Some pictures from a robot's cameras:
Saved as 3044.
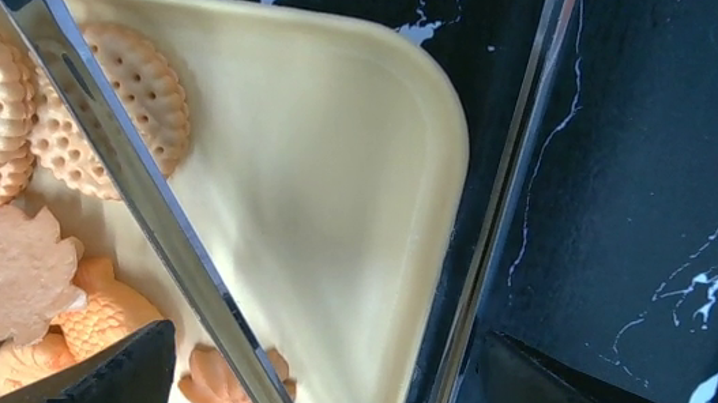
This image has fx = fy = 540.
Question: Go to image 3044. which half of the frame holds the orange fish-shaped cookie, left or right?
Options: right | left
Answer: left

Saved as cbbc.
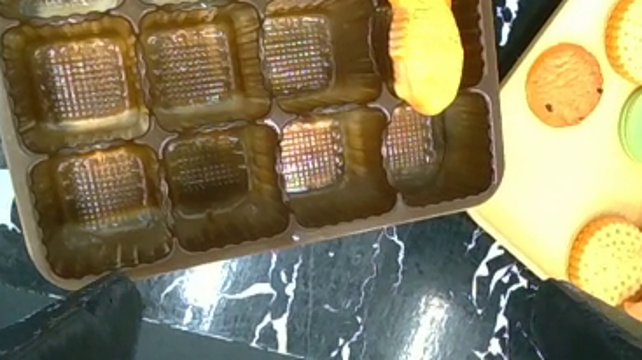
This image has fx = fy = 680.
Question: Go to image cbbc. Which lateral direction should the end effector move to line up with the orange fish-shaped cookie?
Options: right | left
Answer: right

